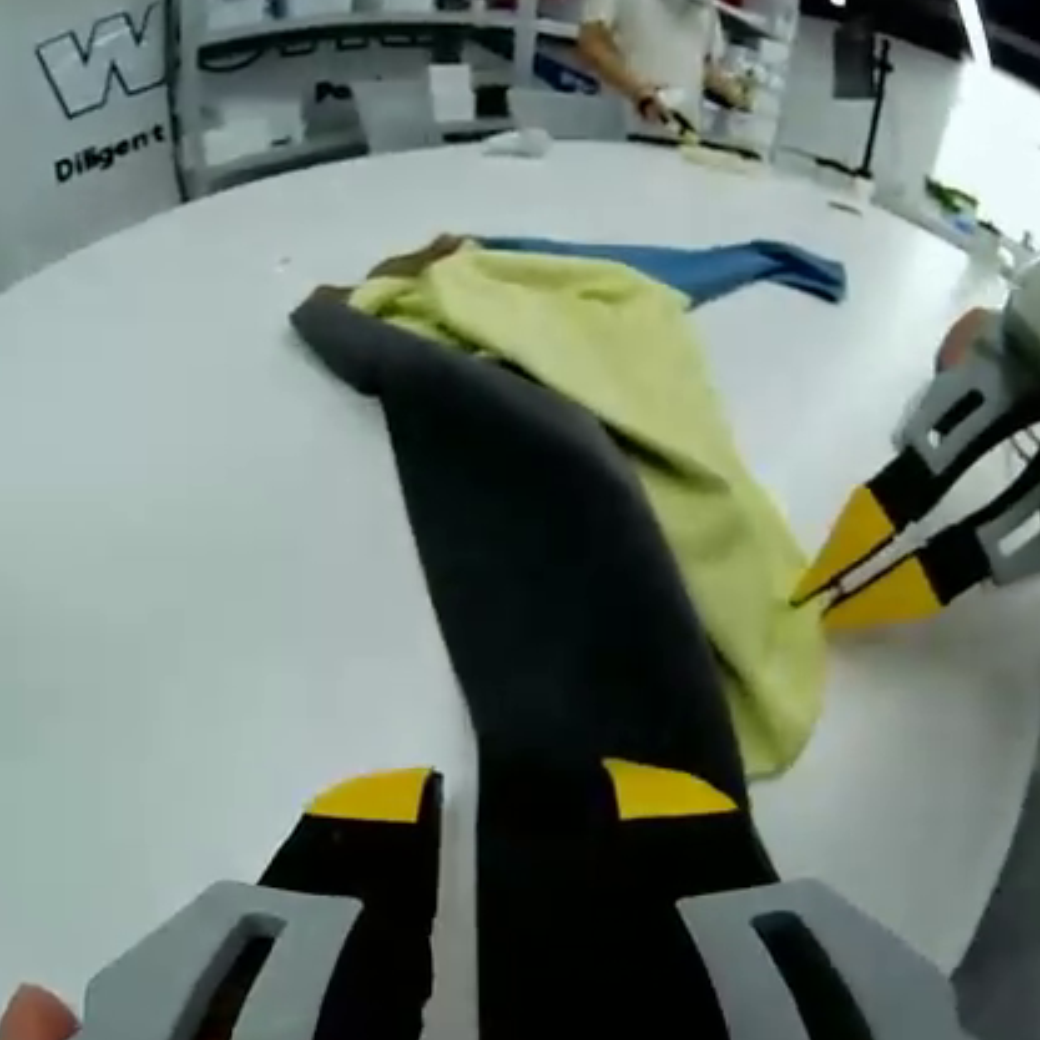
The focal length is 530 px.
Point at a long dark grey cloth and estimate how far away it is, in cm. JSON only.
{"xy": [574, 639], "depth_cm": 15.3}
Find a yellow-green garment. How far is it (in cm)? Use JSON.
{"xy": [597, 330], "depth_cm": 27.1}
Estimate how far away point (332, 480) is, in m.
0.208
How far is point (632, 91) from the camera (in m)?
1.133
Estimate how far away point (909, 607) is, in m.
0.142
